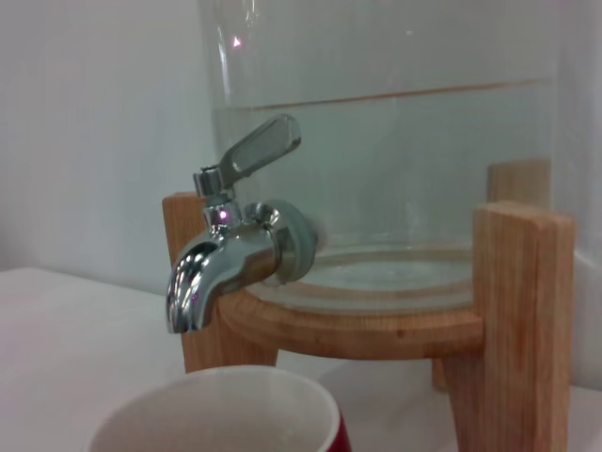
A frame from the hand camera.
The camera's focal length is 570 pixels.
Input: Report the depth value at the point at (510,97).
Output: The camera is 220 mm from the point at (510,97).
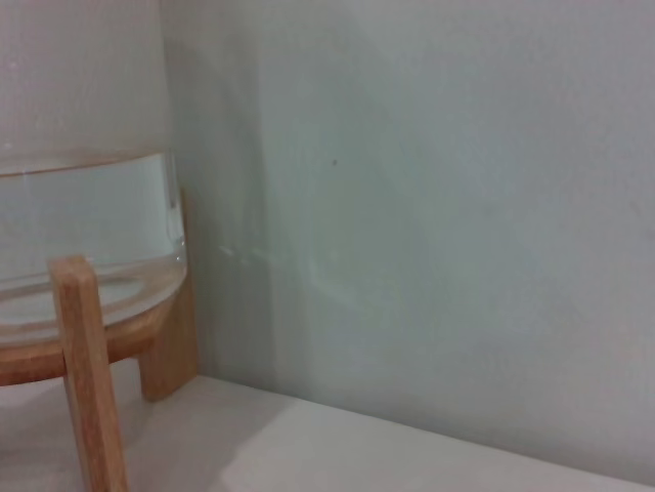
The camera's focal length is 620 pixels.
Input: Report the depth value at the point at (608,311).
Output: The camera is 323 mm from the point at (608,311).
